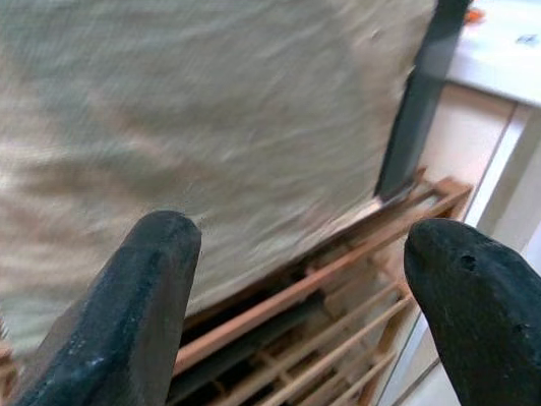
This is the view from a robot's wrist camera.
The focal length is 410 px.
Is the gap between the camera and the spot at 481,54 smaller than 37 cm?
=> No.
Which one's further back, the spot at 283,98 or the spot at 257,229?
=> spot at 257,229
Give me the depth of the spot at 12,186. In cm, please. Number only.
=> 19.3
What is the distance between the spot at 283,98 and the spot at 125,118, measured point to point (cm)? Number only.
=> 11.0
